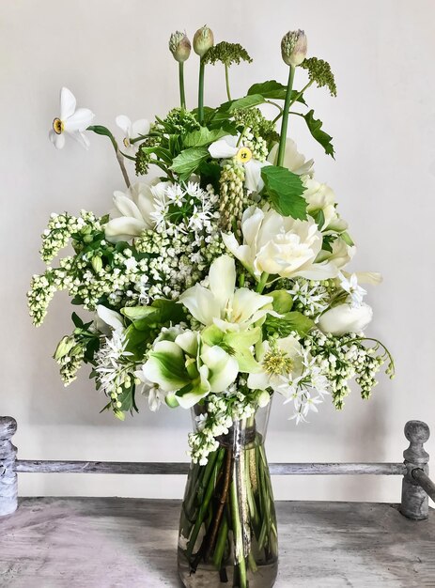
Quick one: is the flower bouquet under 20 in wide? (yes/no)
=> Yes
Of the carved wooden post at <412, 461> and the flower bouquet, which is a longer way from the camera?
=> The carved wooden post
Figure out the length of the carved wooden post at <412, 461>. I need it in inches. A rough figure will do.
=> 5 in
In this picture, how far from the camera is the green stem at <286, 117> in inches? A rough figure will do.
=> 38 in
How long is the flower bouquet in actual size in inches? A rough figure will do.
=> 23 in
